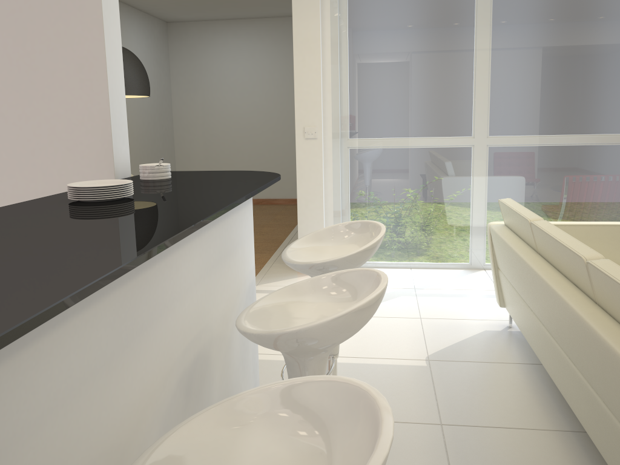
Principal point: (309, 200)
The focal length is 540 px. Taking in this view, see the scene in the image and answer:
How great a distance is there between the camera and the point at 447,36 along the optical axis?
16.1 feet

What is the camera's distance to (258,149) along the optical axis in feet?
30.9

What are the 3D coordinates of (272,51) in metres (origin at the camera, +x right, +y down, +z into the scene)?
(-0.63, -2.55, 9.12)

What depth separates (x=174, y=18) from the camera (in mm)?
8975

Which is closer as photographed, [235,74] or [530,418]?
[530,418]

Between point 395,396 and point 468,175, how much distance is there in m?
2.77

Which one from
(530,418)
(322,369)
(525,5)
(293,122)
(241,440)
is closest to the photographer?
(241,440)

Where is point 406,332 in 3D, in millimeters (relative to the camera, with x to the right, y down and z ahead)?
(664, 907, 3687)

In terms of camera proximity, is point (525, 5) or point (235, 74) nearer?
point (525, 5)

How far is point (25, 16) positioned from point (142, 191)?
1065 millimetres

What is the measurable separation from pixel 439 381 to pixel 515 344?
2.51 ft

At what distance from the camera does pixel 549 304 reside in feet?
7.81

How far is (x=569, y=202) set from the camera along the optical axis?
16.3 ft

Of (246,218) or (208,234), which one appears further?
(246,218)

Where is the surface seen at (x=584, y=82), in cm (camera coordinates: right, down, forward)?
(246, -107, 481)

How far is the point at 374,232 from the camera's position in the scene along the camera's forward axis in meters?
2.32

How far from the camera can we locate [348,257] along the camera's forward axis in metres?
2.06

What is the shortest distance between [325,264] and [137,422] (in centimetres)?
98

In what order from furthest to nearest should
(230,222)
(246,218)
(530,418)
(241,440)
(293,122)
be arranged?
(293,122) > (530,418) > (246,218) > (230,222) > (241,440)

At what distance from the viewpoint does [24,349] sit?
0.86 m

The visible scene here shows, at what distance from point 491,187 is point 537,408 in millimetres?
2697

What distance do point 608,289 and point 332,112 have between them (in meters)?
3.50

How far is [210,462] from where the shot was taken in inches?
35.7
